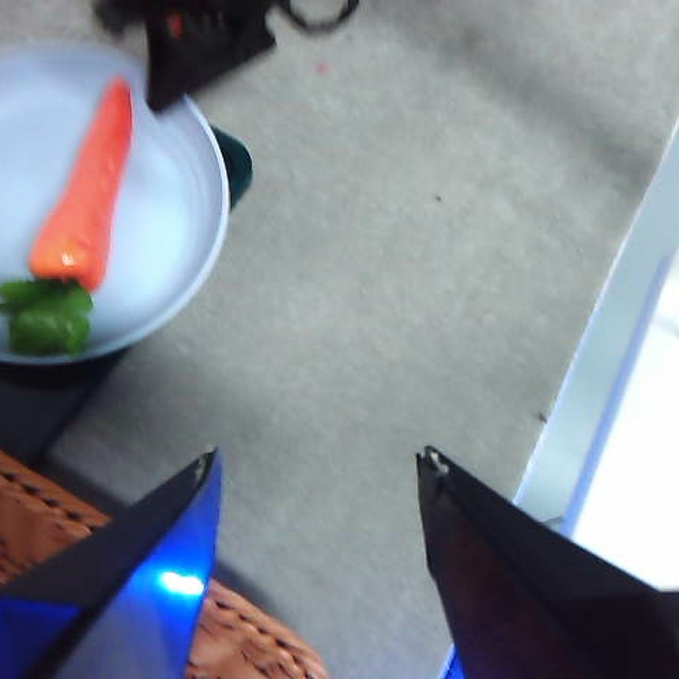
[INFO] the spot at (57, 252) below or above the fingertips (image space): above
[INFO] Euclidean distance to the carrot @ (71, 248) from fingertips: 0.273 meters
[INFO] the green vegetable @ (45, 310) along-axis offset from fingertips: 0.233 meters
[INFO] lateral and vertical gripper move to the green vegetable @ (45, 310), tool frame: left by 0.156 meters; down by 0.040 meters
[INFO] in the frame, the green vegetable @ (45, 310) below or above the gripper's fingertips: above
